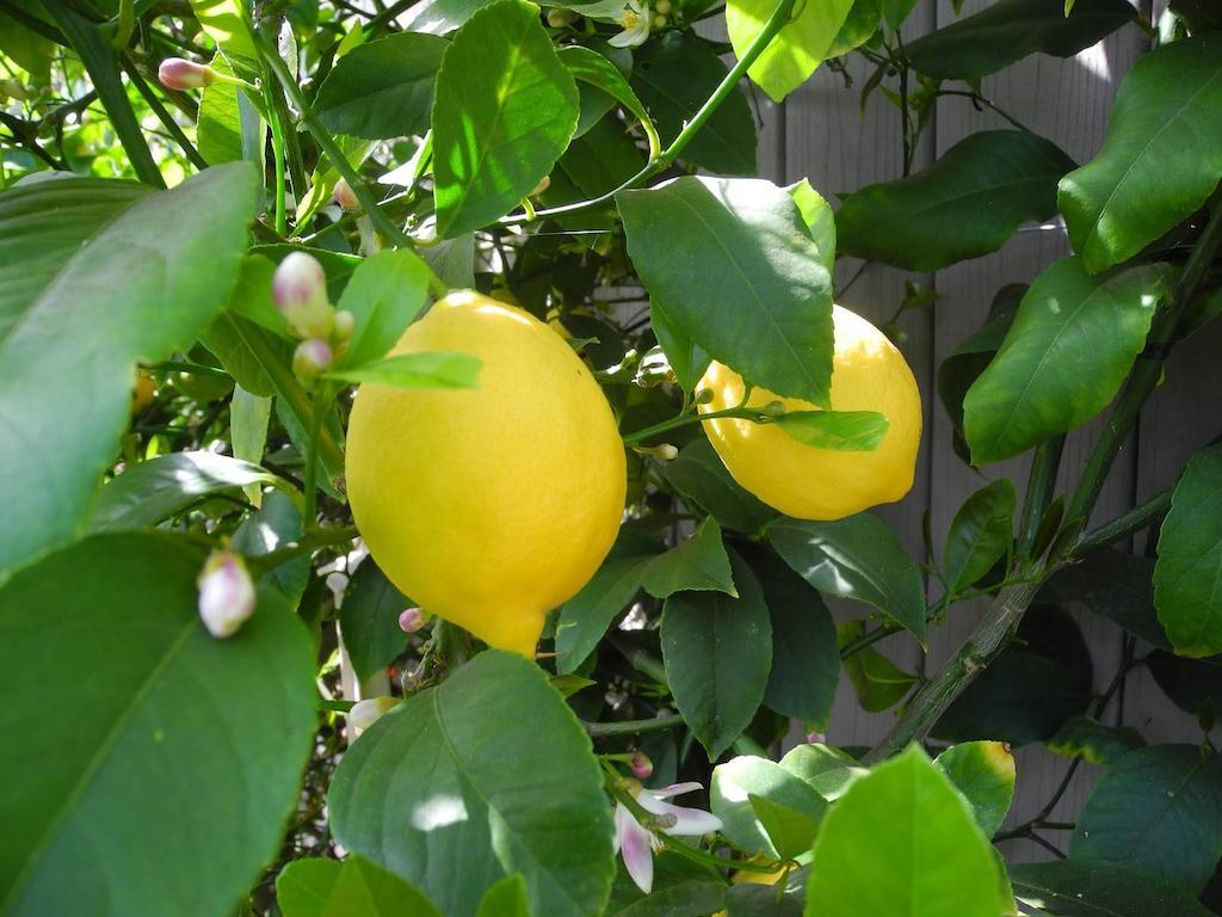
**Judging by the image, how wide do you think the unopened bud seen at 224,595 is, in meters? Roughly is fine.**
0.01 metres

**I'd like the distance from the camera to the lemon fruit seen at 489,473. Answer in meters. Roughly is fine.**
0.33 metres

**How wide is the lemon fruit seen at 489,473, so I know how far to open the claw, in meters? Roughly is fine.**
0.08 metres

